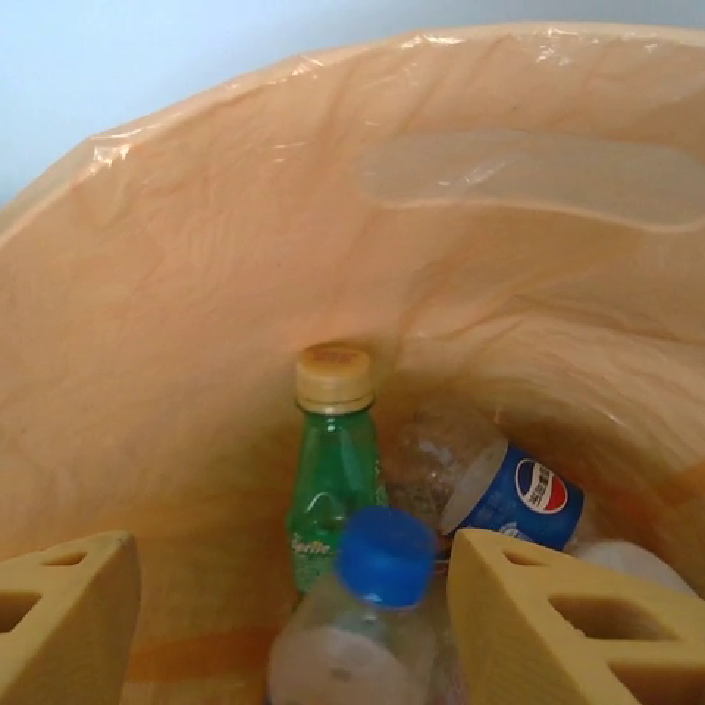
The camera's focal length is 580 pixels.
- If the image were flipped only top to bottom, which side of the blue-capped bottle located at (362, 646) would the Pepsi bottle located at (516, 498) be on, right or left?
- Right
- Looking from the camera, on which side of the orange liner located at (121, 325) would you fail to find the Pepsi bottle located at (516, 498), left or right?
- Left
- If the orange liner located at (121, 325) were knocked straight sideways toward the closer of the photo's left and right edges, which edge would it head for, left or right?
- Left
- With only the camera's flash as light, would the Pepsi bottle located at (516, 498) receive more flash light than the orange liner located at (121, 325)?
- No
